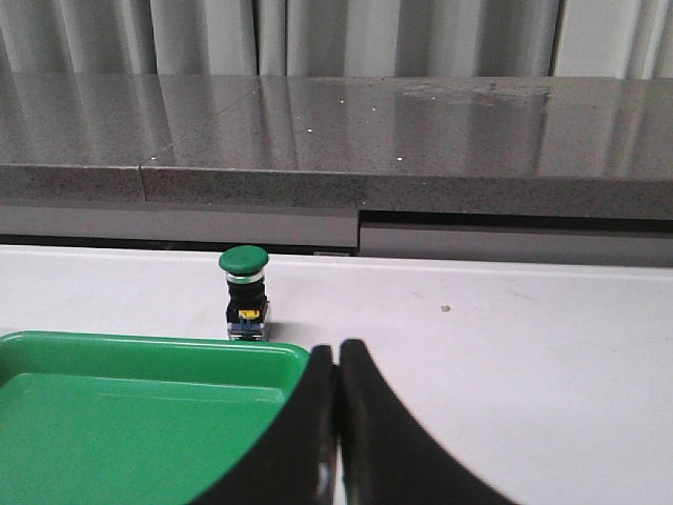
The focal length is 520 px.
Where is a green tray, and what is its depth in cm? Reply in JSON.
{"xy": [113, 420], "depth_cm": 35.0}
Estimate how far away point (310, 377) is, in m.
0.096
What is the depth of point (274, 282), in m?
0.512
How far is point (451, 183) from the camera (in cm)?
50.1
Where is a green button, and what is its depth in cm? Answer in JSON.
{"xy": [244, 260], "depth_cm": 39.6}
